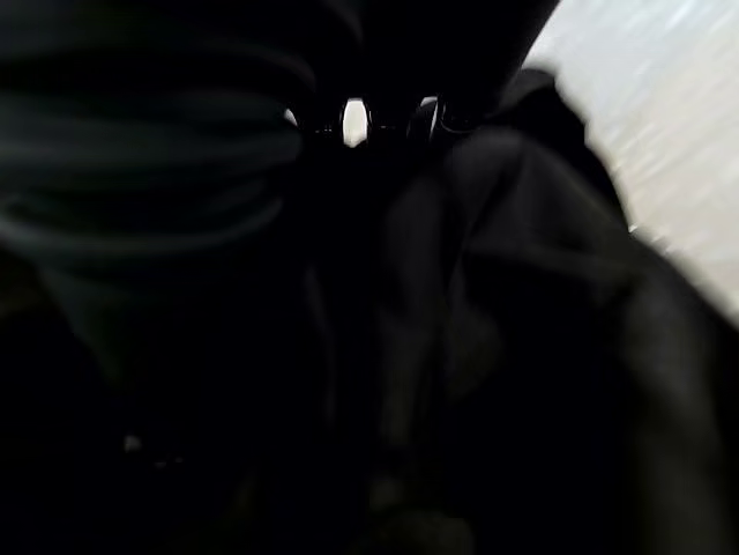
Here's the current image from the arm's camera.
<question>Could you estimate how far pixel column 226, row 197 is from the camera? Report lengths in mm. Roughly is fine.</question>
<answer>70 millimetres</answer>
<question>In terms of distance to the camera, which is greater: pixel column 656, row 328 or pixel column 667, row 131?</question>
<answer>pixel column 667, row 131</answer>
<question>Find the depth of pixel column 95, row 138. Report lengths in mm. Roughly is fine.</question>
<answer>50 millimetres</answer>
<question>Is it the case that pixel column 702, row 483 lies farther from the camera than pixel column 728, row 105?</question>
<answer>nope</answer>
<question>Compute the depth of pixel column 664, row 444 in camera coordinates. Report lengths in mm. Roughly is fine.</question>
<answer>76 millimetres</answer>
